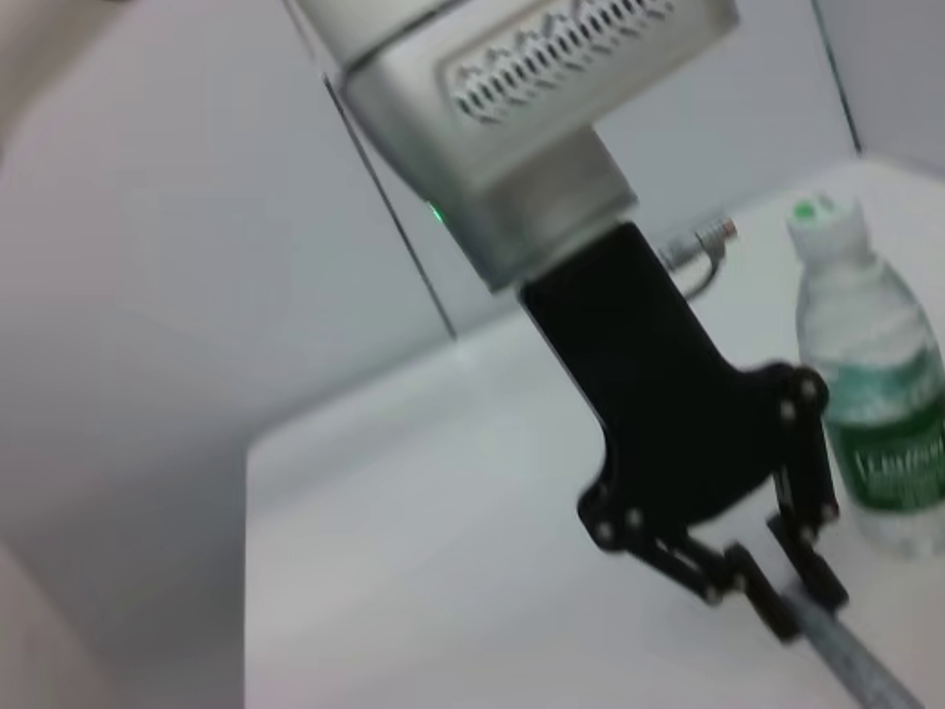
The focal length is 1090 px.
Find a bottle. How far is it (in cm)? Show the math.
Position in the image: (860, 324)
Edge pixels: (819, 197), (935, 552)
Apparent size = √((935 − 819)² + (552 − 197)²) = 373 px
Actual size ≈ 17.5 cm
Distance from the camera = focal length × actual size ÷ apparent size = 1090 × 17.5 ÷ 373 = 51.1 cm
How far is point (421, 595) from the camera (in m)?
0.63
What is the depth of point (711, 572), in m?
0.40
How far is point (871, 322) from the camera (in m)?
0.47
